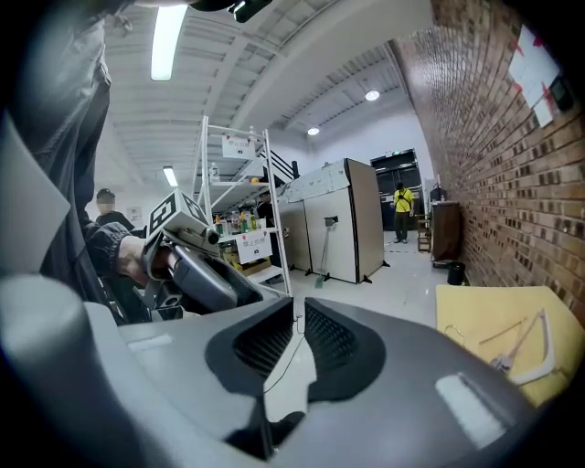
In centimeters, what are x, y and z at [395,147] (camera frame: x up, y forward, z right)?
(271.5, 349.7, 322.9)

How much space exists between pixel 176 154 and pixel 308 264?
348.2 cm

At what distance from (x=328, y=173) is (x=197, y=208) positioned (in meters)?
1.872

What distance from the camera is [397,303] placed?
4.104ft

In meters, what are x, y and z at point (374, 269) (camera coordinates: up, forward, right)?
(-0.605, 2.011, 1.267)

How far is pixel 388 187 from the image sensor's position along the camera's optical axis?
4.081 metres

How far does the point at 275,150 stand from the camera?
4.446 metres

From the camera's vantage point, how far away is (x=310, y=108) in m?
3.679

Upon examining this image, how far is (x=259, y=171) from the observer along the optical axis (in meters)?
1.145

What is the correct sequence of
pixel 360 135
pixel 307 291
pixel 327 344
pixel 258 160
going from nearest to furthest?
pixel 327 344, pixel 258 160, pixel 307 291, pixel 360 135

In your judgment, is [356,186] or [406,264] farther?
[406,264]

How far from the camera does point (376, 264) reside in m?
2.037

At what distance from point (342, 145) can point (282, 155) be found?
229.3 cm

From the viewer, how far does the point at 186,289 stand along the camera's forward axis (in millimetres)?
114

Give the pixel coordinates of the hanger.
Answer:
(530, 353)

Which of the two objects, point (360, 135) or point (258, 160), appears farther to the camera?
point (360, 135)

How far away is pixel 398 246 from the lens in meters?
2.895

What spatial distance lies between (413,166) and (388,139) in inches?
47.35
